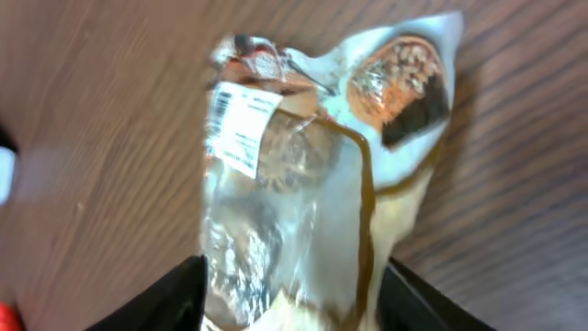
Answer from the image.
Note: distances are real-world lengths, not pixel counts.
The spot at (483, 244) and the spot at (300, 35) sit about 0.136 m from each other.
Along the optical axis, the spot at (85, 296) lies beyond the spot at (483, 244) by 0.170 m.
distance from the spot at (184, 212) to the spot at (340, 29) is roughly 0.162 m
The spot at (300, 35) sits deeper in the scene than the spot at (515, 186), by 0.035 m.
